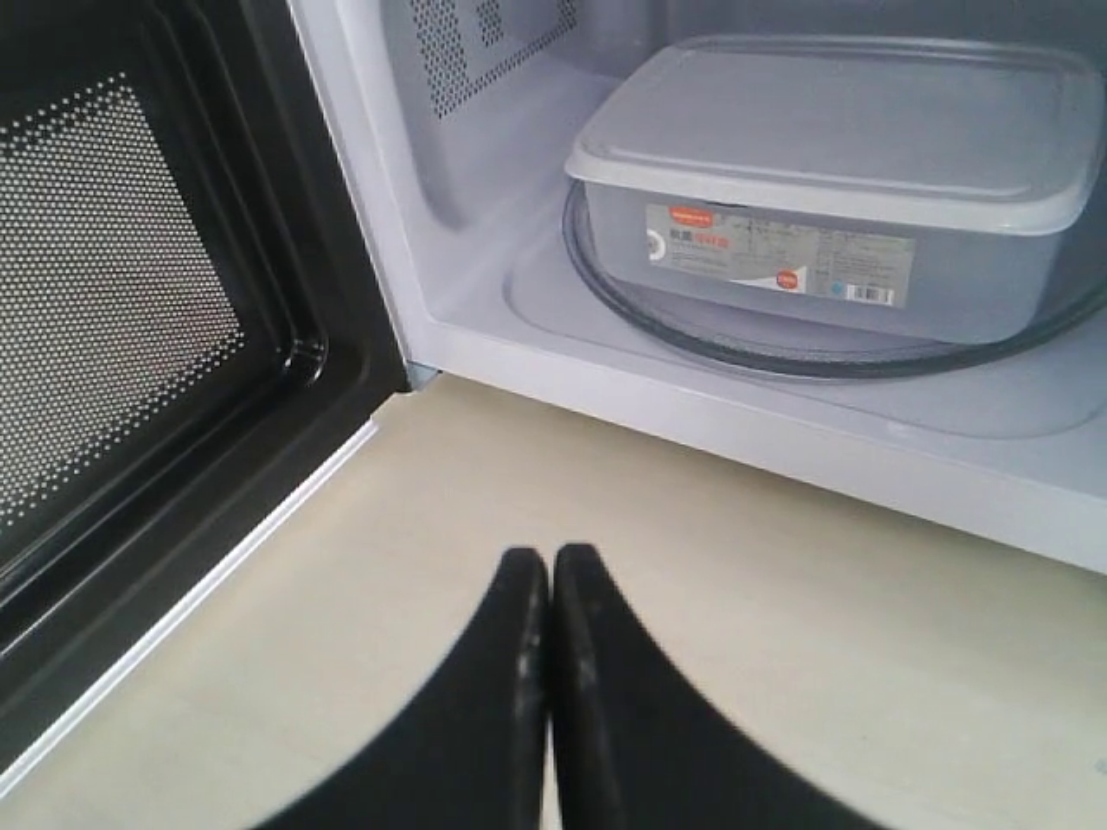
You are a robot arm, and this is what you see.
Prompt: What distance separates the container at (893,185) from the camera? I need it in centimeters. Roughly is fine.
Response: Roughly 29 centimeters from the viewpoint.

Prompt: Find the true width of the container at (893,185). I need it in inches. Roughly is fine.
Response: Probably around 7 inches.

